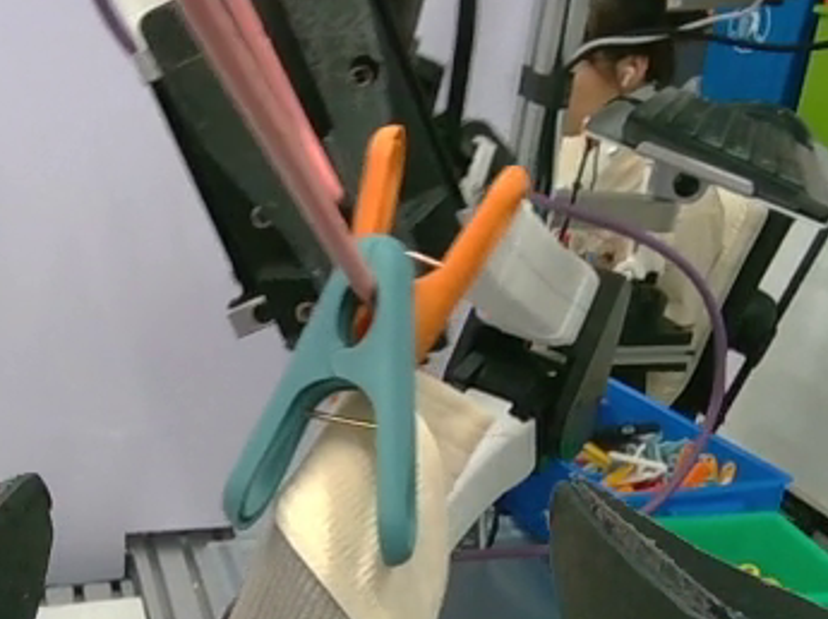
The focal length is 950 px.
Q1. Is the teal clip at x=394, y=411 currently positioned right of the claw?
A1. Yes

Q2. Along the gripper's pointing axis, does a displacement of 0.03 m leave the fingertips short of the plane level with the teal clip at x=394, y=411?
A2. No

